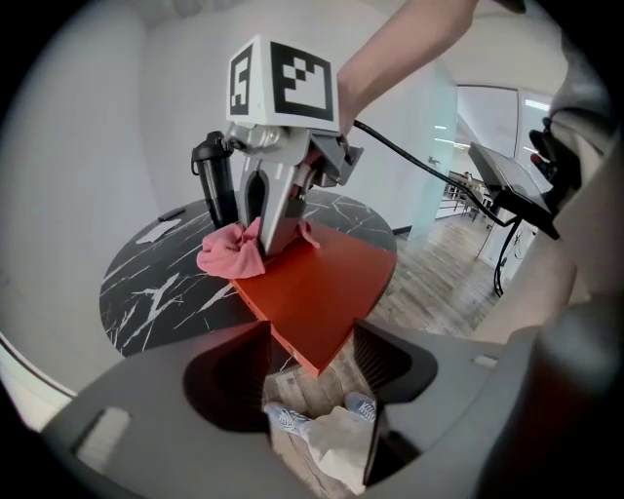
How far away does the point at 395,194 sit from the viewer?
1344mm

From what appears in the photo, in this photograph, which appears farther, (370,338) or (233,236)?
(233,236)

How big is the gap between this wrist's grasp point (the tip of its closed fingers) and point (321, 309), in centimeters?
0.8

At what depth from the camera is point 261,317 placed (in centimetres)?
11.8

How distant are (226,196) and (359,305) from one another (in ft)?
1.161

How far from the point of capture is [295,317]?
111 millimetres

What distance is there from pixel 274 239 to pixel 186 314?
142 mm

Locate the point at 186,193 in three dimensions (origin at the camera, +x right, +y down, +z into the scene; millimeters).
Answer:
(-816, -362, 747)

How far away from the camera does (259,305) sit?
0.119 metres

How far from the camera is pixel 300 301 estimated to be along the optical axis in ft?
0.406

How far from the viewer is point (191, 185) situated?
737mm

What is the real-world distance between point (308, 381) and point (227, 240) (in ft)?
2.526

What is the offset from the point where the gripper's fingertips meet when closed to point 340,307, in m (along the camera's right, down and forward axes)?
(0.016, -0.004, 0.009)

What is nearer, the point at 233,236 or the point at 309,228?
the point at 233,236

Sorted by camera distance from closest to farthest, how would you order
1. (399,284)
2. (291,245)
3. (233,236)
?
(233,236) → (291,245) → (399,284)

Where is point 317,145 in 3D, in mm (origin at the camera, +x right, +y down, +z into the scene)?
(3, -78, 97)

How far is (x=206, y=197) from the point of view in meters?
0.293

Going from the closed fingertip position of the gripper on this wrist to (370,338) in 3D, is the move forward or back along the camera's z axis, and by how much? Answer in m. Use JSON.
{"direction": "back", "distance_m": 0.039}

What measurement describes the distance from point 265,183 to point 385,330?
0.481 feet

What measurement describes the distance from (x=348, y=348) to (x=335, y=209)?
717mm

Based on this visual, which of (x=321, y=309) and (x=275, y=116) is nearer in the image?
(x=275, y=116)

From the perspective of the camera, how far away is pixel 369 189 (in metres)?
1.221

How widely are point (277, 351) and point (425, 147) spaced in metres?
1.983

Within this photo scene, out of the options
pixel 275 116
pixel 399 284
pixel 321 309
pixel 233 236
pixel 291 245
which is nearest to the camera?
pixel 275 116

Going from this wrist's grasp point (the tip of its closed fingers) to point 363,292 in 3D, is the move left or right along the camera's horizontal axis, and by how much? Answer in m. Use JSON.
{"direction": "right", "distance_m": 0.039}

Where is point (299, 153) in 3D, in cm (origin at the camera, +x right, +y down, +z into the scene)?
(-0.9, -6.9, 9.4)

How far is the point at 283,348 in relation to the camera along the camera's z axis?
11.8cm
